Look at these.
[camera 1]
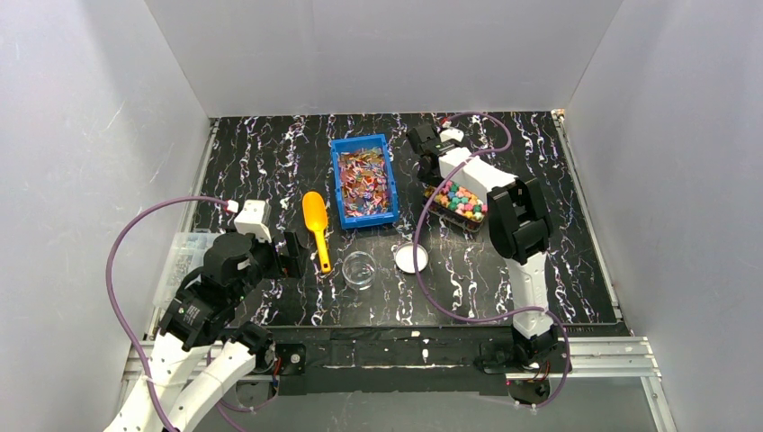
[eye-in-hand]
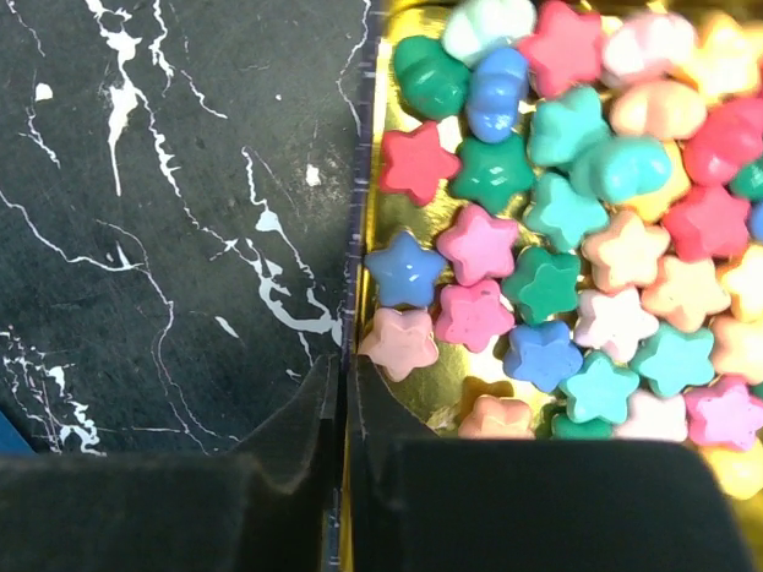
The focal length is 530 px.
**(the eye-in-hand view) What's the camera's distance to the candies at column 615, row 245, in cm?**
14.9 cm

